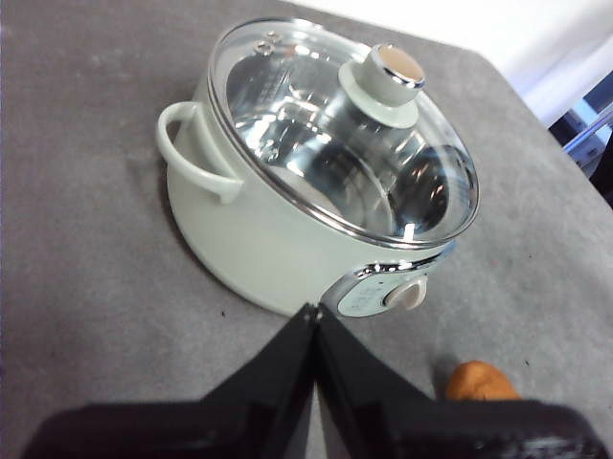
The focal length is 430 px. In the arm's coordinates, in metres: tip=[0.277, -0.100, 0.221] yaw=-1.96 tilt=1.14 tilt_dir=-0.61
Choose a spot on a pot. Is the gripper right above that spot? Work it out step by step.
Pot: at (258, 239)
Going straight down, the gripper lands: below the picture
Gap right in the picture ≈ 0.012 m
Gap up in the picture ≈ 0.125 m
Picture right, in the arm's axes = (cos(yaw), sin(yaw)) = (cos(-1.96), sin(-1.96)) = (-0.379, -0.925)
Picture up, in the arm's axes = (-sin(yaw), cos(yaw)) = (0.925, -0.379)
Move = gap right * picture right + gap up * picture up = 0.012 * (-0.379, -0.925) + 0.125 * (0.925, -0.379) = (0.111, -0.058) m
Target = tip + move = (0.277, -0.100) + (0.111, -0.058) = (0.388, -0.158) m
Distance to move = sqrt(0.111^2 + (-0.058)^2) = 0.125 m
Lined up (within 0.02 m)? 0.125 >= 0.02, so no
